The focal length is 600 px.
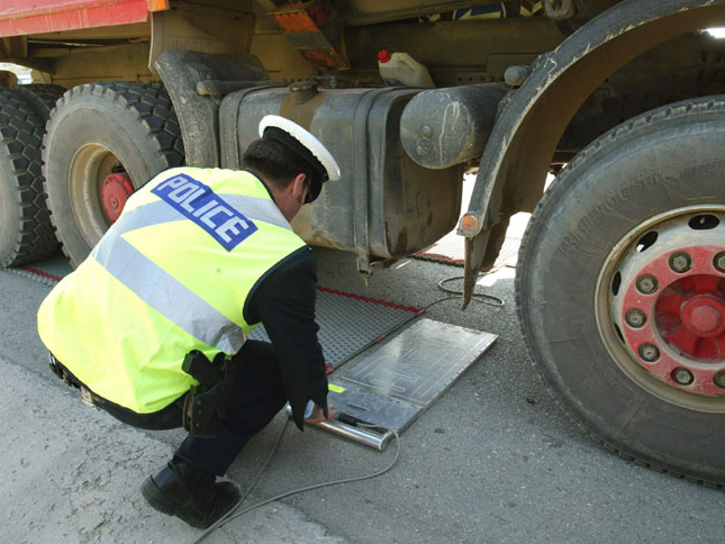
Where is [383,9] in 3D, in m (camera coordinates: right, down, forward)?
(0.12, -1.49, 3.41)

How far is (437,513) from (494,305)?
1.85 m

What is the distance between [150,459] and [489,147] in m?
1.82

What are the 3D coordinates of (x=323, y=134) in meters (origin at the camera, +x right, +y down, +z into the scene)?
(-0.18, -0.65, 2.83)

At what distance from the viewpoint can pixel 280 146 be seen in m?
2.17

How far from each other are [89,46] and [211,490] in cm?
448

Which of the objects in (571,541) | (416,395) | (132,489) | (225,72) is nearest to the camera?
(571,541)

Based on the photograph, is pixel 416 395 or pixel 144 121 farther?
pixel 144 121

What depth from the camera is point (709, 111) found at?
1.90m

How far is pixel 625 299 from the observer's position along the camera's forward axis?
211 centimetres

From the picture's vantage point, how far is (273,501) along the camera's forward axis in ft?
7.14

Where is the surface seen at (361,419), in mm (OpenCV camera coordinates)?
(-4, 634, 2586)

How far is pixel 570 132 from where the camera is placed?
3.21 meters

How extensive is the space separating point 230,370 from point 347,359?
1227 millimetres

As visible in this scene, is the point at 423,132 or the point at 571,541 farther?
the point at 423,132

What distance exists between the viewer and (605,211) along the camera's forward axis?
211 centimetres

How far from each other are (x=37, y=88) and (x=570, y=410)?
4572 millimetres

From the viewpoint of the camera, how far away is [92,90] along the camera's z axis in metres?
3.72

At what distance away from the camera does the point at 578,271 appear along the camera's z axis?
2202mm

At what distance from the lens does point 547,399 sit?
272cm

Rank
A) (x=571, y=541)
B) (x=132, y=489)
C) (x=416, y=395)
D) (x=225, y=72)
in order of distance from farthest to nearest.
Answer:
(x=225, y=72), (x=416, y=395), (x=132, y=489), (x=571, y=541)

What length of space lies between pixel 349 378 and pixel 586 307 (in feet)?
4.02

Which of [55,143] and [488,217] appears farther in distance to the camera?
[55,143]
